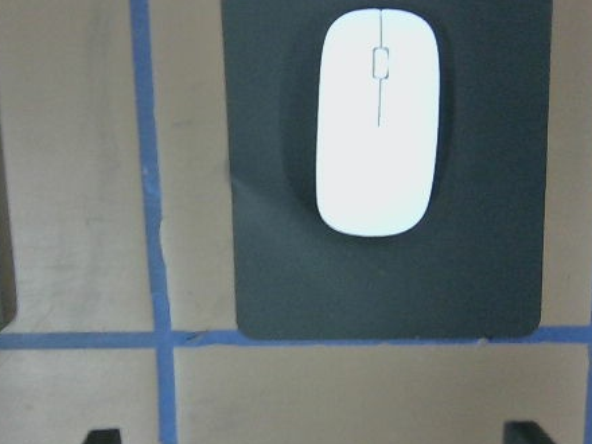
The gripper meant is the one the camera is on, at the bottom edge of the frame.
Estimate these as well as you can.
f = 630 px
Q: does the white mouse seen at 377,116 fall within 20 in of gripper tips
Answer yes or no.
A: Yes
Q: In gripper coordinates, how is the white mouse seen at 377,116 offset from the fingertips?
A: Right 1.7 in, up 3.5 in, forward 6.0 in
